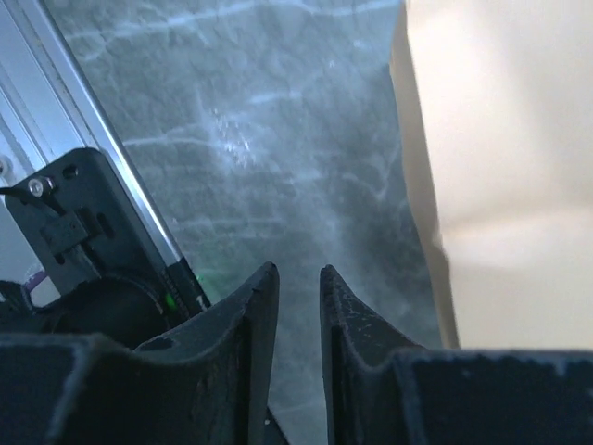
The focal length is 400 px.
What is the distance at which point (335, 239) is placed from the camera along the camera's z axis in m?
0.215

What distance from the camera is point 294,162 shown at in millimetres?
210

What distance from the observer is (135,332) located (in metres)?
0.205

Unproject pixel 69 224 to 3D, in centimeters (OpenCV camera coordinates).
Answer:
(-13.2, 0.1, 23.8)

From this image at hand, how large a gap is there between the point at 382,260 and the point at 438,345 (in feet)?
0.188

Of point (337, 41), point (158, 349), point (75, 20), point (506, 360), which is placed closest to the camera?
point (506, 360)

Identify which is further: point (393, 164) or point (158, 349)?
point (393, 164)

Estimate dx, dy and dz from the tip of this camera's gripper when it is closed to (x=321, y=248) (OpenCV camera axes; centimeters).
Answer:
(1.3, -0.4, 6.9)

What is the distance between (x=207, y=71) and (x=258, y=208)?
7.5cm

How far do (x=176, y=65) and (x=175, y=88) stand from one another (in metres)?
0.012

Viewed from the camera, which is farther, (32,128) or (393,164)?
(32,128)

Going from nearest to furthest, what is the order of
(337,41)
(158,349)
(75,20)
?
(158,349) < (337,41) < (75,20)

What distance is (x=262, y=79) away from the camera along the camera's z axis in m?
0.204

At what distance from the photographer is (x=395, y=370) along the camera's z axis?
0.032m

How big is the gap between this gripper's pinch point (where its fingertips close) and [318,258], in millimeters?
71

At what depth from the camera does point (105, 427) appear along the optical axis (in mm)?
32

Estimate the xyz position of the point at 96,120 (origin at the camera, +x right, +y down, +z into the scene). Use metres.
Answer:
(-0.111, -0.057, 0.227)

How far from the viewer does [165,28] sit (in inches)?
8.21

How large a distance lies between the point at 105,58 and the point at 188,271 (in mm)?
125

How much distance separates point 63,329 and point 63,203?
9.9 cm

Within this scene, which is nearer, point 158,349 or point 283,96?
point 158,349

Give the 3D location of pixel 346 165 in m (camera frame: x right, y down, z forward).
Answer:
(0.026, -0.029, 0.205)

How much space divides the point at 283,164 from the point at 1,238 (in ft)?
0.627

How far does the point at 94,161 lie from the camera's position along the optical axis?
0.228m

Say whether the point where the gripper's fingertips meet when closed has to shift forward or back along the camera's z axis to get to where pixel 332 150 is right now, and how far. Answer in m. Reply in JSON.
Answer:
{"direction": "forward", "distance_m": 0.055}

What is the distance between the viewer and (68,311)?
0.622 feet

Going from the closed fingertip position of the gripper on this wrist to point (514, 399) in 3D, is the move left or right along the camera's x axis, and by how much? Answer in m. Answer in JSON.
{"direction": "right", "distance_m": 0.016}
